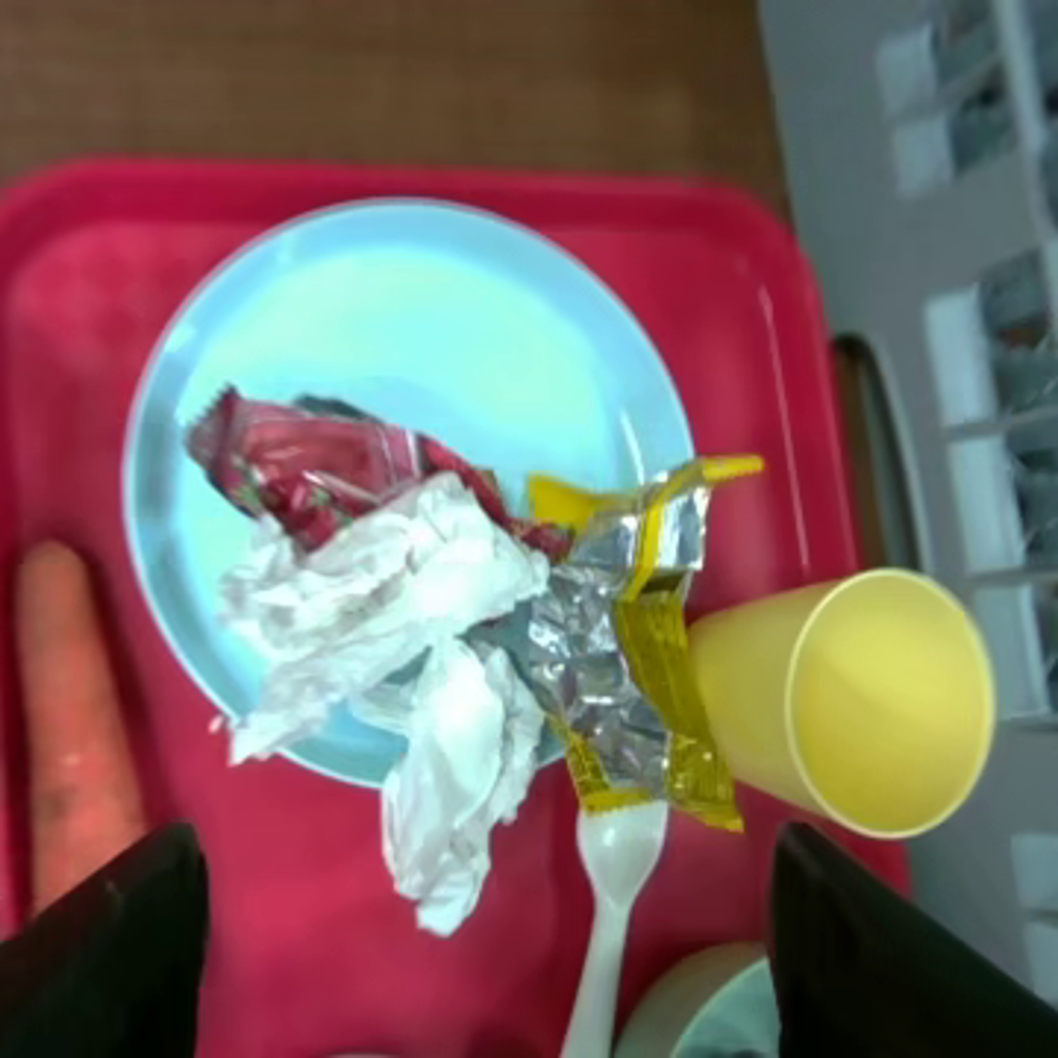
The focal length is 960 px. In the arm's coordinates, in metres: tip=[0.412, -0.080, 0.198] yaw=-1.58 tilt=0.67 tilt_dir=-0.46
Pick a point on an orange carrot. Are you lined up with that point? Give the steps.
Orange carrot: at (86, 794)
Spot straight below the gripper: (279, 740)
Error right in the image ≈ -0.048 m
Error up in the image ≈ -0.013 m
Image right, in the arm's axes = (cos(yaw), sin(yaw)) = (cos(-1.58), sin(-1.58)) = (-0.009, -1.000)
Image up, in the arm's axes = (-sin(yaw), cos(yaw)) = (1.000, -0.009)
Move = error right * image right + error up * image up = -0.048 * (-0.009, -1.000) + (-0.013) * (1.000, -0.009) = (-0.013, 0.048) m
Target = tip + move = (0.412, -0.080) + (-0.013, 0.048) = (0.399, -0.032) m
Length of the move = sqrt((-0.013)^2 + 0.048^2) = 0.050 m
Lined up (within 0.02 m)? 0.050 >= 0.02, so no
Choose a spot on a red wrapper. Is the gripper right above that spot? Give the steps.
Red wrapper: at (307, 468)
Spot straight below the gripper: (279, 740)
Error right in the image ≈ 0.005 m
Error up in the image ≈ 0.076 m
Image right, in the arm's axes = (cos(yaw), sin(yaw)) = (cos(-1.58), sin(-1.58)) = (-0.009, -1.000)
Image up, in the arm's axes = (-sin(yaw), cos(yaw)) = (1.000, -0.009)
Move = error right * image right + error up * image up = 0.005 * (-0.009, -1.000) + 0.076 * (1.000, -0.009) = (0.076, -0.006) m
Target = tip + move = (0.412, -0.080) + (0.076, -0.006) = (0.488, -0.086) m
Length of the move = sqrt(0.076^2 + (-0.006)^2) = 0.076 m
Lined up (within 0.02 m)? 0.076 >= 0.02, so no
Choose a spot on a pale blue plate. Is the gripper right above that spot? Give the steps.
Pale blue plate: at (407, 310)
Spot straight below the gripper: (279, 740)
Error right in the image ≈ 0.040 m
Error up in the image ≈ 0.137 m
Image right, in the arm's axes = (cos(yaw), sin(yaw)) = (cos(-1.58), sin(-1.58)) = (-0.009, -1.000)
Image up, in the arm's axes = (-sin(yaw), cos(yaw)) = (1.000, -0.009)
Move = error right * image right + error up * image up = 0.040 * (-0.009, -1.000) + 0.137 * (1.000, -0.009) = (0.137, -0.041) m
Target = tip + move = (0.412, -0.080) + (0.137, -0.041) = (0.549, -0.121) m
Length of the move = sqrt(0.137^2 + (-0.041)^2) = 0.143 m
Lined up (within 0.02 m)? 0.143 >= 0.02, so no
